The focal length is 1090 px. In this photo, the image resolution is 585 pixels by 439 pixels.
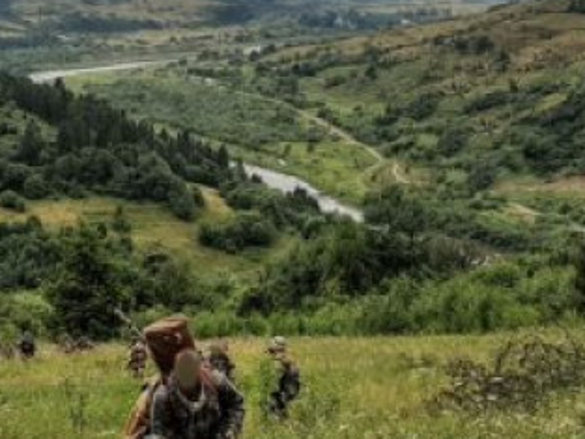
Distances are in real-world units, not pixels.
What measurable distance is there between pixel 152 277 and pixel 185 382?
60.4 m

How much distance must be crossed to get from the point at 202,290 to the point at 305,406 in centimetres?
5697

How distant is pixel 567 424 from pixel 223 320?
32.6m

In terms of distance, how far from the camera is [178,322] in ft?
38.1

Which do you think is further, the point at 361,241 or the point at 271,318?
the point at 361,241

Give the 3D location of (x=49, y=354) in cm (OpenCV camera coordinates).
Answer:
(-849, 472, 3768)

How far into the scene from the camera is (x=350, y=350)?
31.3 m

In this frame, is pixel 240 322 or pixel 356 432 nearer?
pixel 356 432

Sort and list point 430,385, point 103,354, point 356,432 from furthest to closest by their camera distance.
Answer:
1. point 103,354
2. point 430,385
3. point 356,432

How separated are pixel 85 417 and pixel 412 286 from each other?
102ft

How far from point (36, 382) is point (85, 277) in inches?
964

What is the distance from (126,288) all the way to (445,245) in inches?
843

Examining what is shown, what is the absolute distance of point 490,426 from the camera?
1560 centimetres

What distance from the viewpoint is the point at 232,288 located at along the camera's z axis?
77653 mm

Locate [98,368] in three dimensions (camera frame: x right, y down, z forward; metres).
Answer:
(-5.36, 4.13, 29.83)

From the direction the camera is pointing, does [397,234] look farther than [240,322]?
Yes

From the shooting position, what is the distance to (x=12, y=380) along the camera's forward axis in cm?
2739

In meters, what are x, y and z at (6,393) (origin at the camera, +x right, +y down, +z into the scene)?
(-6.50, 3.96, 24.43)

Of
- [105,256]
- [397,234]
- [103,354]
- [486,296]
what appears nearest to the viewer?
[103,354]

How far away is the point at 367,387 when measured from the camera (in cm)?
2220

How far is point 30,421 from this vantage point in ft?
65.2

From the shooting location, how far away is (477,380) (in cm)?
2012

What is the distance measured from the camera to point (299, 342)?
35.8 metres
